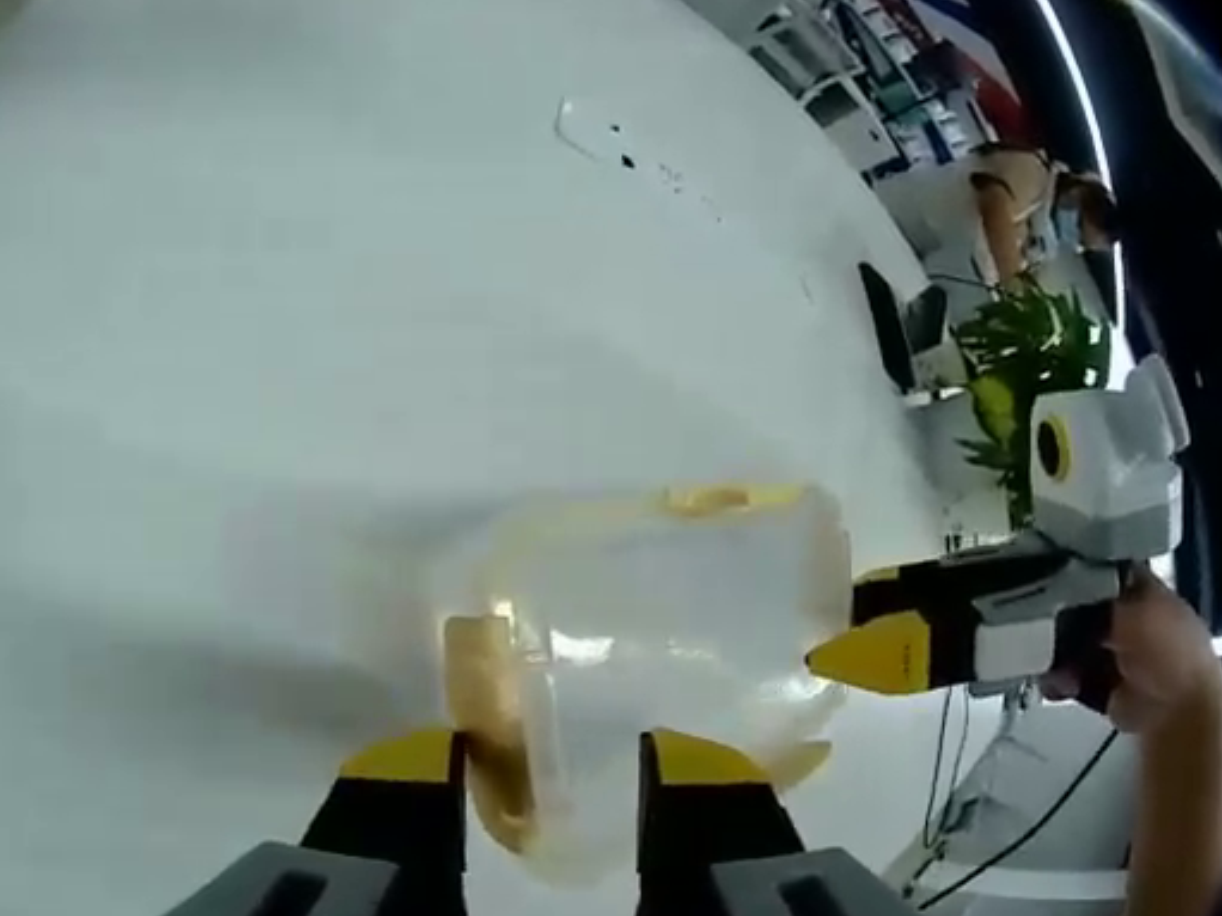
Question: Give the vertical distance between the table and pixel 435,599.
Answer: 0 millimeters.

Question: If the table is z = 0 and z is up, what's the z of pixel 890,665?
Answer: 112 millimeters.

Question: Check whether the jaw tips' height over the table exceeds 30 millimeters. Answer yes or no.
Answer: Yes.

